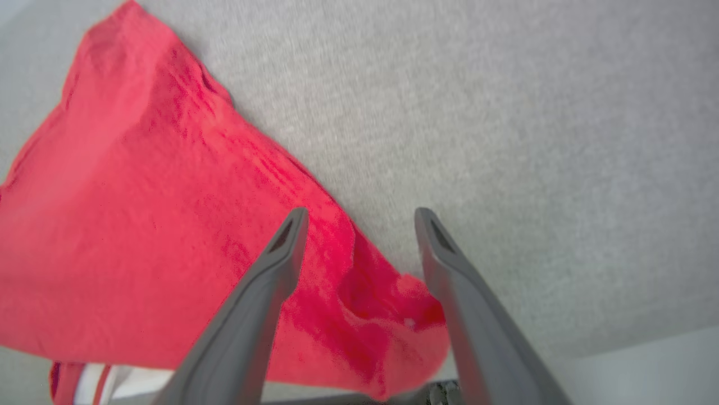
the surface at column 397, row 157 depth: 5 inches.
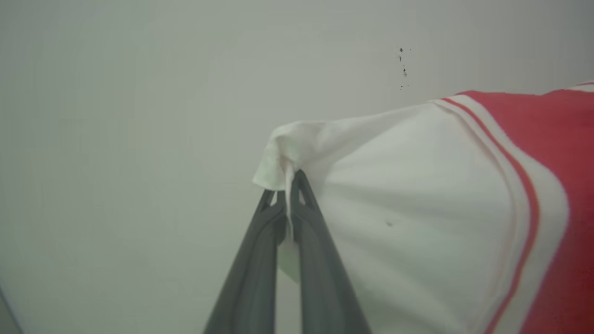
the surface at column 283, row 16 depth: 15 inches.
